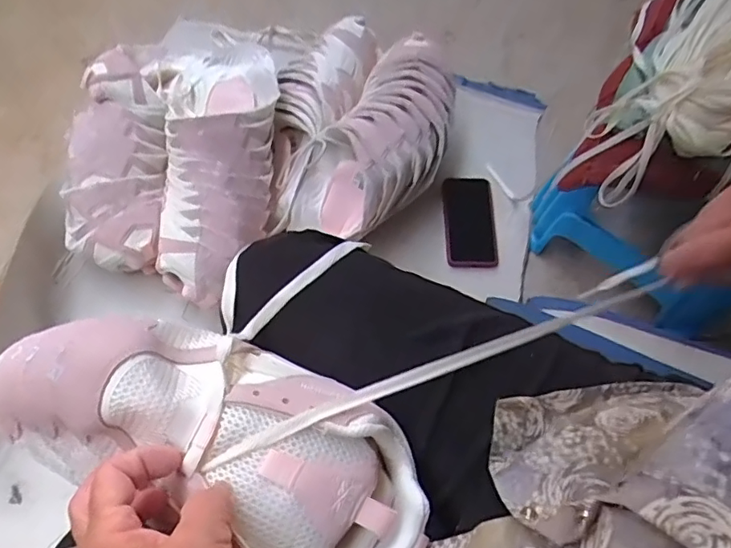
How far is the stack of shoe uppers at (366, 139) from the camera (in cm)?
88.4
